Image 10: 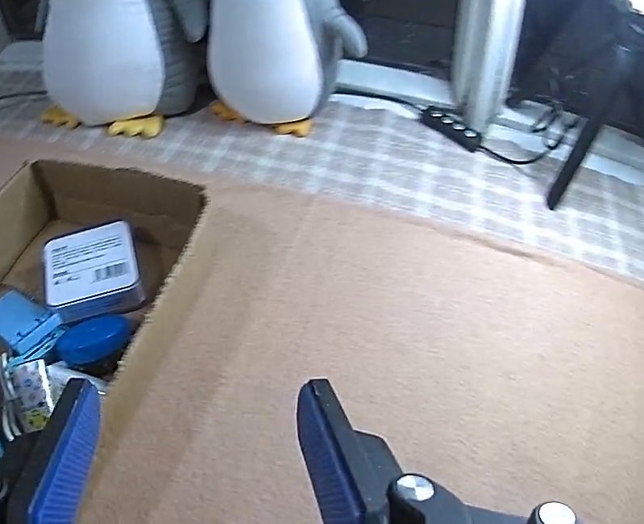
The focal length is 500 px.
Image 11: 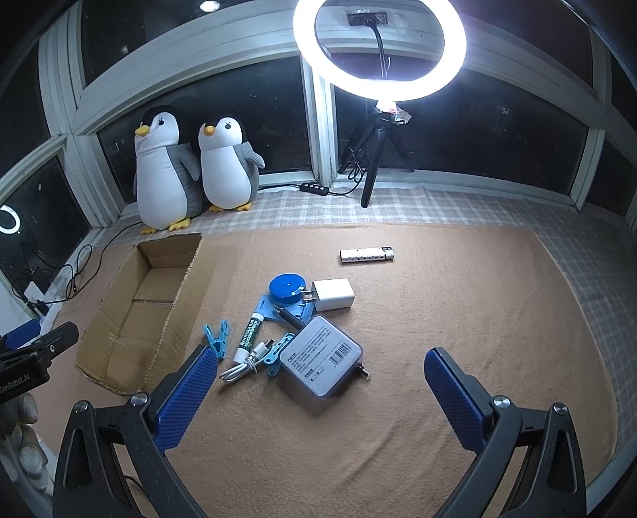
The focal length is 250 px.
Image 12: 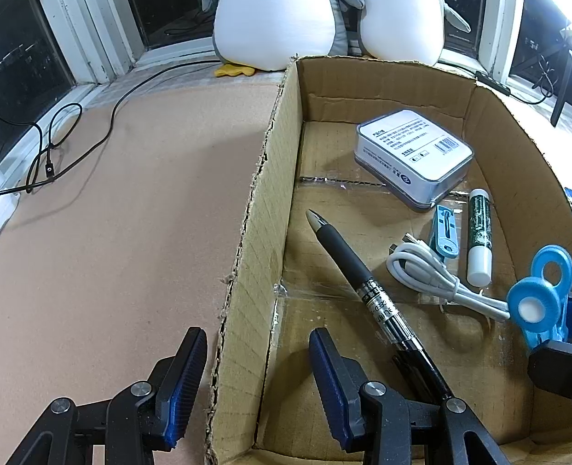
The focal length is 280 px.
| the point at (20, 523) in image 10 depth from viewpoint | 5.9 cm |
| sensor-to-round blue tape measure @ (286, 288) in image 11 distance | 32.3 cm |
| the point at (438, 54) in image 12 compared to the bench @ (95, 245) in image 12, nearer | the bench @ (95, 245) in image 12 |
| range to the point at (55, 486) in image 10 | 7.2 cm |
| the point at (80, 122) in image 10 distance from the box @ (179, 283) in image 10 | 30.8 cm |
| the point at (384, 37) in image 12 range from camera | 29.1 cm |
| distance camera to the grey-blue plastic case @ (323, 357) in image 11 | 23.8 cm |
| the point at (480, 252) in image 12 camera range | 13.5 cm |
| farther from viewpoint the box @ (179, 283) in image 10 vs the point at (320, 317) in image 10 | the point at (320, 317) in image 10 |
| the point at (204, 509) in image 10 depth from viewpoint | 24.7 cm |
